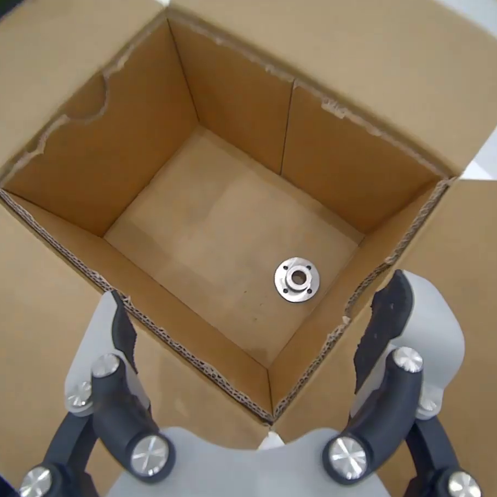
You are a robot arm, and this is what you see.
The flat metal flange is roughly 2.3 inches across.
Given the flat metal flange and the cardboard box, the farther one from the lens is the flat metal flange.
